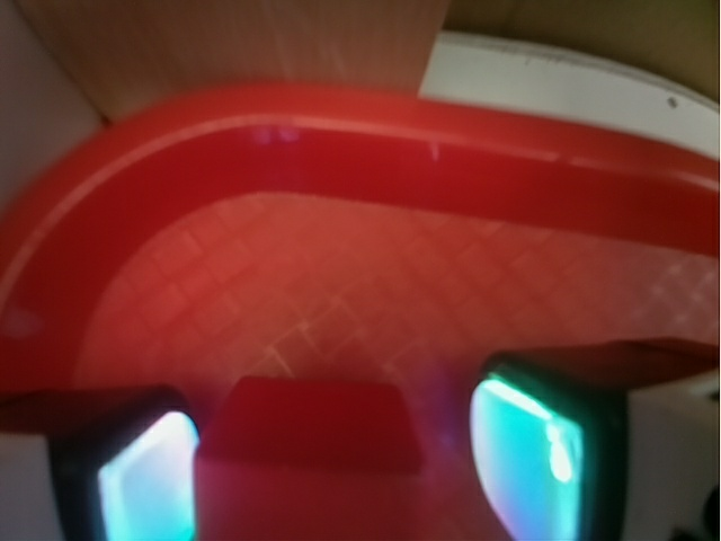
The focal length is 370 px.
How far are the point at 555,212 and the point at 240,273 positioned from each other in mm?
69

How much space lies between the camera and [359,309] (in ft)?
0.254

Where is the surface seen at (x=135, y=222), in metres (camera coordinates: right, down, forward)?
(-0.043, -0.011, 0.076)

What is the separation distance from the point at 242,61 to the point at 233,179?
0.93 inches

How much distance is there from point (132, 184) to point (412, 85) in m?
0.060

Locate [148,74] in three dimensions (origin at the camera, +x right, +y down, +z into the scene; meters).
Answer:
(-0.042, -0.043, 0.076)

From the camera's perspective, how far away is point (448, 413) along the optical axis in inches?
2.85

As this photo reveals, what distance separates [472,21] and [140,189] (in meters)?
0.103

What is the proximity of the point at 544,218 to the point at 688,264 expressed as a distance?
37 millimetres

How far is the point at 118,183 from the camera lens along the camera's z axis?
70 mm

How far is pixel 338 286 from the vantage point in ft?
0.257

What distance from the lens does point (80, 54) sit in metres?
0.071

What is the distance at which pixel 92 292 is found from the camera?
75 mm

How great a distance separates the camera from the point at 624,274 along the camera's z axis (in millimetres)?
78

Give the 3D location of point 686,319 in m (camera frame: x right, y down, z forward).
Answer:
(0.077, 0.010, 0.076)

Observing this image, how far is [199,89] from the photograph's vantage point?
3.13 inches

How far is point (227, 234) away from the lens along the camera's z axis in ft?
0.265

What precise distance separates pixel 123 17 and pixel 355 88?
4.6 cm
